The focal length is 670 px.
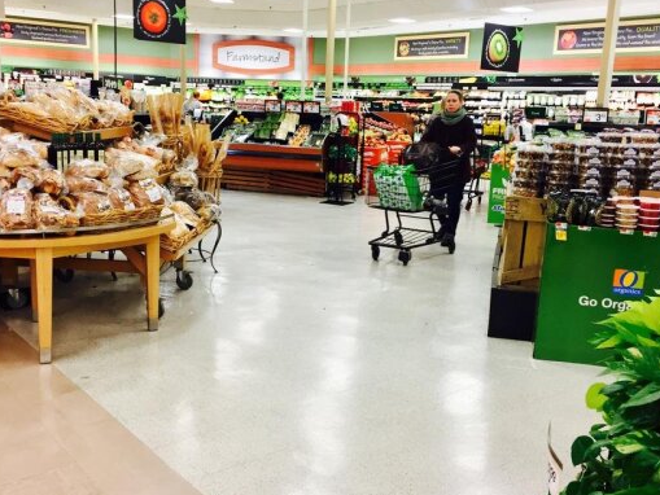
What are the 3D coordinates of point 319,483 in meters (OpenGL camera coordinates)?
(-0.04, -0.86, -2.43)

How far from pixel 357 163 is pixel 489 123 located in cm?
359

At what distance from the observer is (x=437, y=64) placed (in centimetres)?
2136

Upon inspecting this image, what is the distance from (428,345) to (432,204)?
102 inches

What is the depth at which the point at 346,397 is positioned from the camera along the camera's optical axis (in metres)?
3.20

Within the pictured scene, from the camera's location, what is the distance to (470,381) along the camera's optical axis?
11.3 ft

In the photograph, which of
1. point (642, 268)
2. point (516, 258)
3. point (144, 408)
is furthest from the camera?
point (516, 258)

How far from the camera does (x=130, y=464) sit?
2.52m

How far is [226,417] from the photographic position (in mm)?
2941

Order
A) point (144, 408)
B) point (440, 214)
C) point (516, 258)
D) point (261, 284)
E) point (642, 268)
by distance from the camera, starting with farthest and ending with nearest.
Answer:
point (440, 214)
point (261, 284)
point (516, 258)
point (642, 268)
point (144, 408)

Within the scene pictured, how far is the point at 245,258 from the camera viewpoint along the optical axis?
243 inches

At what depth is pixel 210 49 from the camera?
24957 millimetres

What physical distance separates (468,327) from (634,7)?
13480 mm

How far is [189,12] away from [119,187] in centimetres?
1774

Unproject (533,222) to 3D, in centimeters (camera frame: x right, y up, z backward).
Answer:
(130, 16, -425)

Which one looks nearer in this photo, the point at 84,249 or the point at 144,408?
the point at 144,408

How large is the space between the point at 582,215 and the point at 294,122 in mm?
8452

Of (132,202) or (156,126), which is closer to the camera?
(132,202)

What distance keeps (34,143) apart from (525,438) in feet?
10.3

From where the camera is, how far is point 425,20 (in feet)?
60.2

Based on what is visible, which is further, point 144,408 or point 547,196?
point 547,196

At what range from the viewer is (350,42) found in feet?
79.5

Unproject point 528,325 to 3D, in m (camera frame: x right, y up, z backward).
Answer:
(1.23, -0.49, -4.14)
